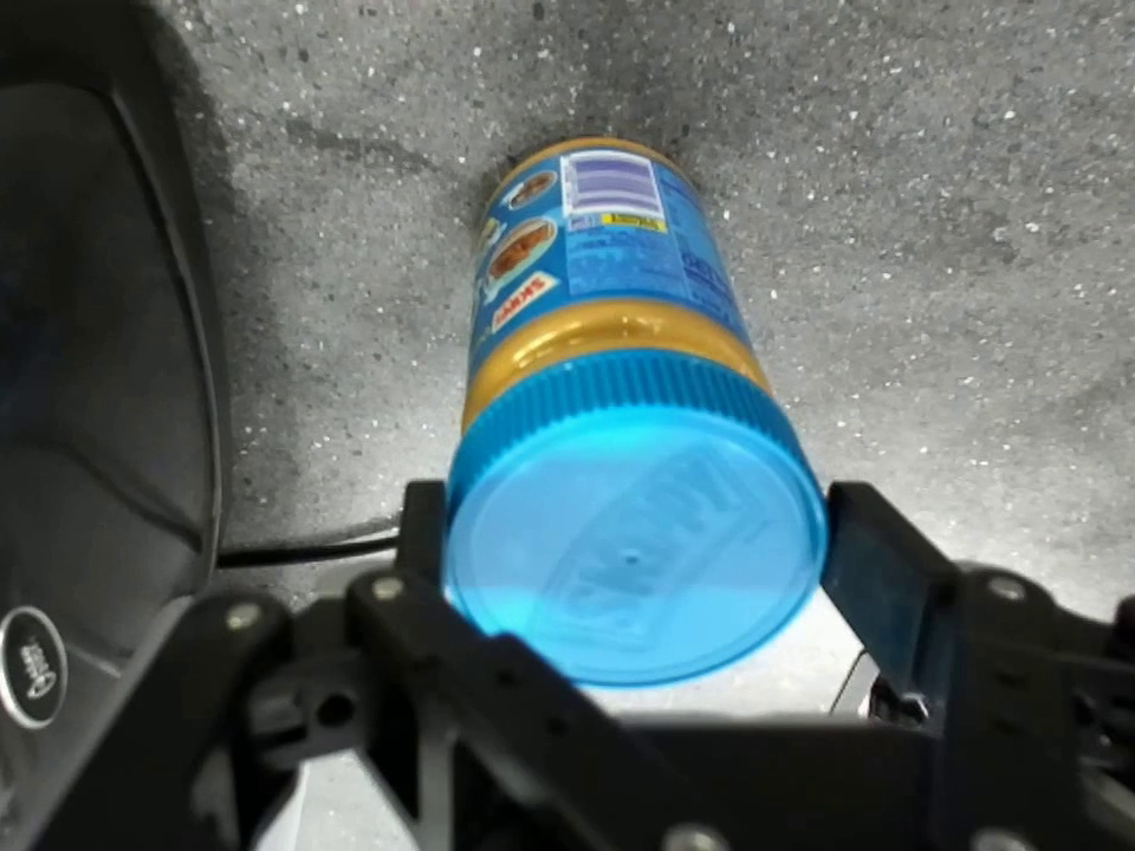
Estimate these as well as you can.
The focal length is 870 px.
Quick check: width of the peanut butter jar located at (618, 260) (cm)? 6.8
camera to the peanut butter jar located at (618, 260) distance pls
Report lengths in cm. 20.0
distance camera the blue lid located at (637, 556)
Report lengths in cm. 15.9
